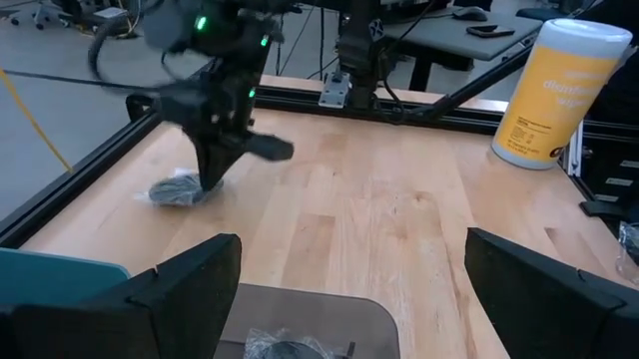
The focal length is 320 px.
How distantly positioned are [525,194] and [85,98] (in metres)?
2.92

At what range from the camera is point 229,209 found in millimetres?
426

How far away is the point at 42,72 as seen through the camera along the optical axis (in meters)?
2.74

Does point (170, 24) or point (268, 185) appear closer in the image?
point (170, 24)

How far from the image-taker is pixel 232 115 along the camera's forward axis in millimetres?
353

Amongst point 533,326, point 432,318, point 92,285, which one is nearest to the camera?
point 533,326

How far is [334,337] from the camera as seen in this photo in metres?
0.28

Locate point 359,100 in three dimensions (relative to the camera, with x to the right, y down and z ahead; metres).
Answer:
(0.074, -0.161, 0.631)

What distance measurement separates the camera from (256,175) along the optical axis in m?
0.49

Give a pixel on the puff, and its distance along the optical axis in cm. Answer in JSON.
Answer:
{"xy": [179, 191], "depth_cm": 40.1}

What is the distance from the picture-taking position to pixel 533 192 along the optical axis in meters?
0.49

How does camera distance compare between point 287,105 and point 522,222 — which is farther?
point 287,105

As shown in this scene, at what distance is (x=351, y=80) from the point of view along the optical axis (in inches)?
24.82

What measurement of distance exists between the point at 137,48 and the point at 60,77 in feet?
2.90

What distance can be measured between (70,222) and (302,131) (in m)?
0.37

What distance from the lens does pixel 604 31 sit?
16.84 inches

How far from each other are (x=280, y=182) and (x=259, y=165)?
0.06 m

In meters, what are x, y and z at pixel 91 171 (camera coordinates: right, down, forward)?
(-0.324, -0.016, 0.450)
